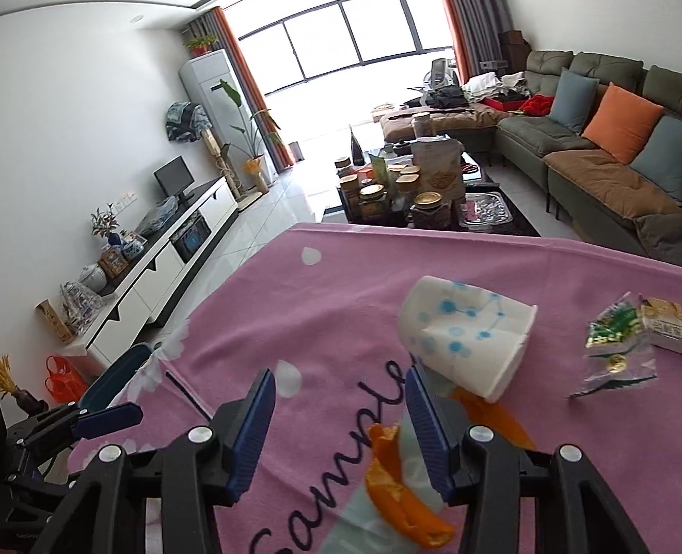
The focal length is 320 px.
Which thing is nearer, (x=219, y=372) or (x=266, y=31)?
(x=219, y=372)

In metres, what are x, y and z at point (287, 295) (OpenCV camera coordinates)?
(-0.051, 0.017, 0.296)

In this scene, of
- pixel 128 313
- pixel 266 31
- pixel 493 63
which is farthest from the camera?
pixel 266 31

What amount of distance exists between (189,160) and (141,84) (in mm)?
932

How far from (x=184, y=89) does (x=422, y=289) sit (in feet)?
11.689

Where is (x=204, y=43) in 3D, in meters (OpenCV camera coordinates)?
(-1.373, -2.422, 2.366)

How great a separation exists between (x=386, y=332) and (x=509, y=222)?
2.300 feet

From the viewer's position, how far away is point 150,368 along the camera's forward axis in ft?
0.853

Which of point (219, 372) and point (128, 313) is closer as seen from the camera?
point (219, 372)

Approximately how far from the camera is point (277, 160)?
3382 mm

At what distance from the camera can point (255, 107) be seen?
2.976 meters

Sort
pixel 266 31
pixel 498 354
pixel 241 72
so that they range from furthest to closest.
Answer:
pixel 266 31 → pixel 241 72 → pixel 498 354

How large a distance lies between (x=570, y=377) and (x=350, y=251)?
0.231 meters

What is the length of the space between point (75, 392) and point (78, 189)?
1.276 meters

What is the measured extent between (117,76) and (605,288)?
308.8 centimetres

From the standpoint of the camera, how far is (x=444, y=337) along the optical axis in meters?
0.158

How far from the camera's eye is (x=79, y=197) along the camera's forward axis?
1489mm

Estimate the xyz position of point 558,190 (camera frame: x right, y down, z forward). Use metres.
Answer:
(0.984, -0.408, 1.159)

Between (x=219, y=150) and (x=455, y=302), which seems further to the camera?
(x=219, y=150)

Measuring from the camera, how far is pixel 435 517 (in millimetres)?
114

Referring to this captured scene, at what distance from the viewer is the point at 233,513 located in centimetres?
14.1

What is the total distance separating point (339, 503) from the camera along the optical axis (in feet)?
0.449

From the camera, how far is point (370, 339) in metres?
0.220
